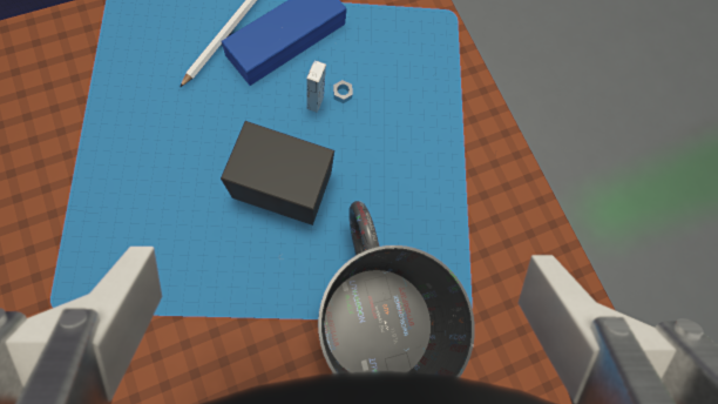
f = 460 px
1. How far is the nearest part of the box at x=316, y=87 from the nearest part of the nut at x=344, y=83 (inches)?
0.3 inches
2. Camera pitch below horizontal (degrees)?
74°
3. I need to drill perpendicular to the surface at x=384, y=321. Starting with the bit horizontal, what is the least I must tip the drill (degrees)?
90°
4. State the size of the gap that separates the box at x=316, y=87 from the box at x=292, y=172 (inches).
1.9 inches
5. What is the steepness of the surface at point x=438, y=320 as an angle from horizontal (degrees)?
85°
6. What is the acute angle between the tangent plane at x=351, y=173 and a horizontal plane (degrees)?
0°
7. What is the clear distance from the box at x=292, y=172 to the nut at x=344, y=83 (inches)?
2.5 inches
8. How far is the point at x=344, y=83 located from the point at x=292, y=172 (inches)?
4.5 inches
